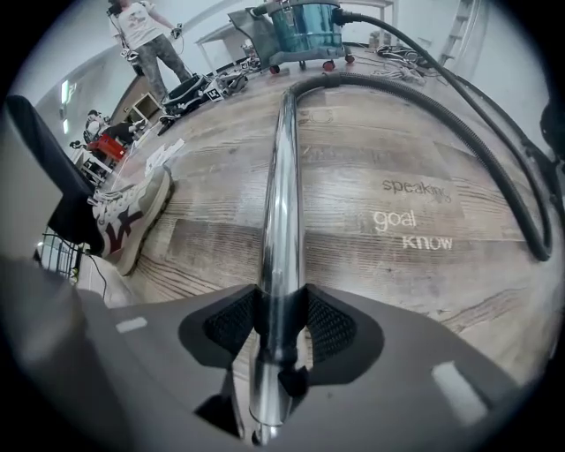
Distance of the floor at x=372, y=291 from the lens in m? The estimated depth of the floor at x=372, y=291 from the camera is 0.113 m.
Which is the closer of the two, the surface at x=256, y=172 or the surface at x=269, y=308? In the comparison between the surface at x=256, y=172 and the surface at x=269, y=308, the closer to the camera is the surface at x=269, y=308.
What distance separates the surface at x=181, y=270 from the surface at x=175, y=281 in m? The surface at x=181, y=270 and the surface at x=175, y=281 sit about 0.021 m from each other.
Depth reading at the surface at x=209, y=187 in m? The surface at x=209, y=187 lies at roughly 0.221 m from the camera.
How much distance separates the camera from the surface at x=157, y=239 in m? The range from the camera to the surface at x=157, y=239 is 0.209 m.
Can you tell how far the surface at x=181, y=270 is from the camera in m? The surface at x=181, y=270 sits 0.173 m from the camera.
